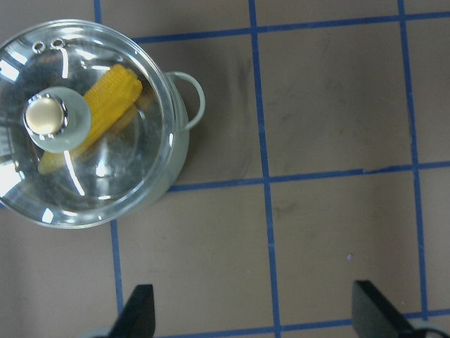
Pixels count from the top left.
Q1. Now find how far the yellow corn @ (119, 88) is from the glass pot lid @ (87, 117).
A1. 8.5 cm.

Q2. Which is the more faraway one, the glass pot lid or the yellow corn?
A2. The yellow corn.

